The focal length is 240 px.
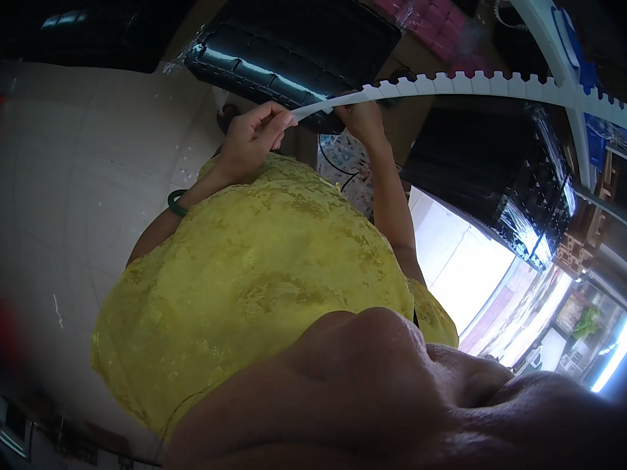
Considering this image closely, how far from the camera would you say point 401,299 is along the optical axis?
0.806ft

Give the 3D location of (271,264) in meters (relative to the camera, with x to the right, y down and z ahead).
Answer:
(-0.041, 0.029, 0.232)

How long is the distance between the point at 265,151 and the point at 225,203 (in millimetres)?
101

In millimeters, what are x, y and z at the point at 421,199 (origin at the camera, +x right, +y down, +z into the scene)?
(772, -266, 1598)

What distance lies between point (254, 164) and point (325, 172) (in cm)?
91.2

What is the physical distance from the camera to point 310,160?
905 millimetres

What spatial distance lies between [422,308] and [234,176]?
29.5cm

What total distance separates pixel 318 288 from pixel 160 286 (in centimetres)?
14.5

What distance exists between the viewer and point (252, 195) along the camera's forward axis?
0.867ft

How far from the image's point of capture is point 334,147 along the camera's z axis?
3.633 ft

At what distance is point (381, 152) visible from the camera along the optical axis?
0.405 meters

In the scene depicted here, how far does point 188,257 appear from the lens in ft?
0.661

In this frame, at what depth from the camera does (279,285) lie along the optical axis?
215 mm

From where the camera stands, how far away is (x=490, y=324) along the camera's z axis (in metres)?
2.800

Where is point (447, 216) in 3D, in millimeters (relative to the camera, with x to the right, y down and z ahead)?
(1064, -167, 1717)

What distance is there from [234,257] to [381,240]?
0.175m

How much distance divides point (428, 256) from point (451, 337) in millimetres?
1798

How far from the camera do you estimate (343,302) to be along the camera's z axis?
216 millimetres
